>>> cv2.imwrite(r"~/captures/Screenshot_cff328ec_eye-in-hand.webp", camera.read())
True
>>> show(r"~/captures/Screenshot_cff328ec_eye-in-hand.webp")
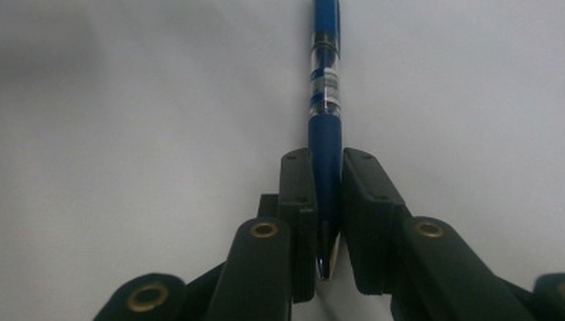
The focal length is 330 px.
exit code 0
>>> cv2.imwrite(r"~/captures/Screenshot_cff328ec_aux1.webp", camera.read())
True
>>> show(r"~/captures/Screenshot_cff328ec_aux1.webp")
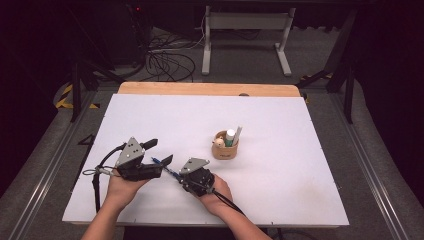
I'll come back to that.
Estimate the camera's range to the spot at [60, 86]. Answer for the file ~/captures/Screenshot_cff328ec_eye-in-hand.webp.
13.8 cm
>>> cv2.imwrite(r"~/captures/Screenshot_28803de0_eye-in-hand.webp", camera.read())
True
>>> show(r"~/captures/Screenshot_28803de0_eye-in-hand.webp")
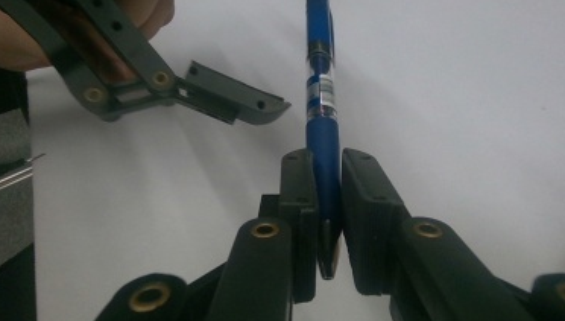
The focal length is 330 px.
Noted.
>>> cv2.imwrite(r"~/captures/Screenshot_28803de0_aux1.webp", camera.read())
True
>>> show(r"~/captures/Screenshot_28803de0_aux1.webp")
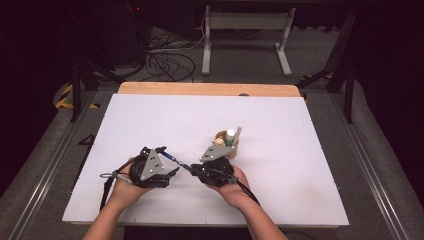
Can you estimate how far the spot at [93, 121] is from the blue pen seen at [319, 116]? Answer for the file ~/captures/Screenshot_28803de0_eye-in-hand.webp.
18.9 cm
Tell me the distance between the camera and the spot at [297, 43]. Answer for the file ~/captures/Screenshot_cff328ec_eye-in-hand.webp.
14.8 cm
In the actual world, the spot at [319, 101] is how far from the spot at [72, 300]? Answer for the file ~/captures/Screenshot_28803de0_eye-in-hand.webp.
15.0 cm
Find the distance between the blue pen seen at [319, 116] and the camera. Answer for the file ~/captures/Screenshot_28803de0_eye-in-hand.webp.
10.1 cm
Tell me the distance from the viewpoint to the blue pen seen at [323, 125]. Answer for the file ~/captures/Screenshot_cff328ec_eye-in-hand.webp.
9.9 cm
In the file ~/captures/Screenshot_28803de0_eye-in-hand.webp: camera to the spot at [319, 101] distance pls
10.5 cm
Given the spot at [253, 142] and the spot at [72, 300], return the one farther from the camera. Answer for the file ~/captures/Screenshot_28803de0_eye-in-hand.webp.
the spot at [253, 142]
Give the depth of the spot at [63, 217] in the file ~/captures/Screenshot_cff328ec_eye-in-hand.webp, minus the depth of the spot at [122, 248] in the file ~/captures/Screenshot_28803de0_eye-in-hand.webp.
-6.1 cm
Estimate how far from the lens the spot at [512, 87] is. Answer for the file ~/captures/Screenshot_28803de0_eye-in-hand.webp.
20.3 cm
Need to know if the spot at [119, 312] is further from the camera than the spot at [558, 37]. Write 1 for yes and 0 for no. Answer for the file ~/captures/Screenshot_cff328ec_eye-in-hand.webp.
0
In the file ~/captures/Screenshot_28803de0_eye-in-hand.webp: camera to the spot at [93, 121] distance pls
22.7 cm
